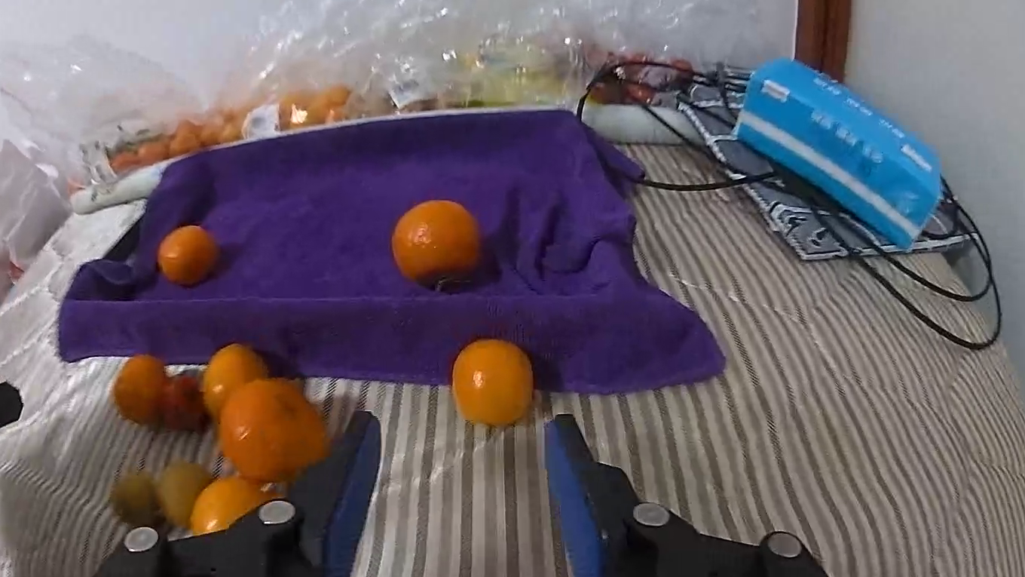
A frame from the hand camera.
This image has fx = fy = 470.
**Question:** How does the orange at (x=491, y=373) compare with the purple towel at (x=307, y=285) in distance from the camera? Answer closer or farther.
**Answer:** closer

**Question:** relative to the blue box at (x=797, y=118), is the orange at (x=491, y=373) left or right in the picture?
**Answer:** left

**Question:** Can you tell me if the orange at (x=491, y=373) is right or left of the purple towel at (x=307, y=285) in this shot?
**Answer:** right

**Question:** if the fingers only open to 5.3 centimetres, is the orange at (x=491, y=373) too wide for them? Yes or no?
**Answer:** no

